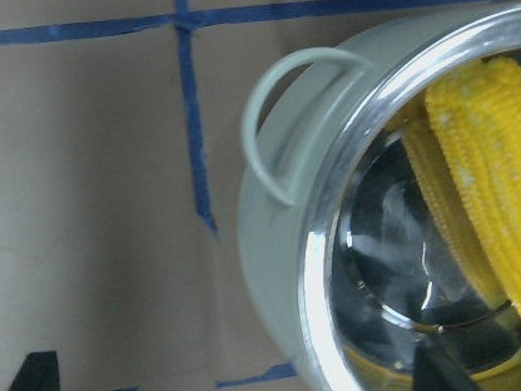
Q: In the image from the wrist camera, what shift lines the gripper up on the corn at pixel (485, 115)?
a. 0.147 m to the left, 0.061 m up
b. 0.147 m to the left, 0.061 m down
c. 0.147 m to the right, 0.061 m down
d. 0.147 m to the right, 0.061 m up
A: d
Q: remaining fingertip advance to the corn at pixel (485, 115)?
a. 0.161 m
b. 0.323 m
A: a
